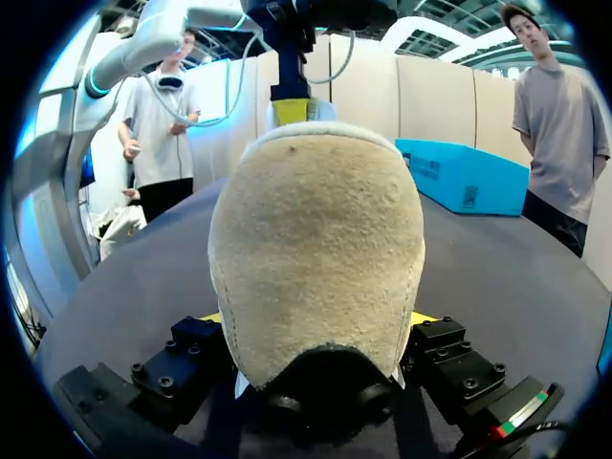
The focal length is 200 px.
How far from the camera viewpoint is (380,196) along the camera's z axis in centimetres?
5.3

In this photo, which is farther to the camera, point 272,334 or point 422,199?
point 422,199

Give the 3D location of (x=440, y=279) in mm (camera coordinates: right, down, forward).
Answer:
(121, 44, 172)

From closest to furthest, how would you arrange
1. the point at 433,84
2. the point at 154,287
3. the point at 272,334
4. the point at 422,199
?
1. the point at 272,334
2. the point at 154,287
3. the point at 422,199
4. the point at 433,84

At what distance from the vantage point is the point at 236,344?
0.057 metres

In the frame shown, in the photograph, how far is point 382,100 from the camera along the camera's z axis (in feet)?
4.694

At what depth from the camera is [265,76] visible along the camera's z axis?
1.386 m

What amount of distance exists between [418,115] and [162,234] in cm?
202.8

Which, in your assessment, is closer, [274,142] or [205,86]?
[274,142]

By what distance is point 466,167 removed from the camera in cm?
29.8

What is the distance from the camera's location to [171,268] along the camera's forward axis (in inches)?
7.37

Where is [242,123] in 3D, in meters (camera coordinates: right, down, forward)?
(-0.741, -1.078, 1.632)

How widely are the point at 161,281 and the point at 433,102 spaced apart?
2.141 metres

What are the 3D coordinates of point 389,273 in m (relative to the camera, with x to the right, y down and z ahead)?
(0.020, 0.011, 0.054)

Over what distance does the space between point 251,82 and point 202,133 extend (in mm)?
686

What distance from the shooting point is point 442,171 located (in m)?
0.371

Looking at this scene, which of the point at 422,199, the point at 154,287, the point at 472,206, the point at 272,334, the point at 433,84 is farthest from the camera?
the point at 433,84

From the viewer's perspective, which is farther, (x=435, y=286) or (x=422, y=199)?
(x=422, y=199)

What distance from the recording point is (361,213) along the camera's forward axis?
0.173ft

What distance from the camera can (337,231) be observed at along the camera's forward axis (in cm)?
5.3

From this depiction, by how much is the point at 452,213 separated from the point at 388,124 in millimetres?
1586

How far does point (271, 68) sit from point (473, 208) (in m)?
1.927

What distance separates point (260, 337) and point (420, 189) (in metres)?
0.533
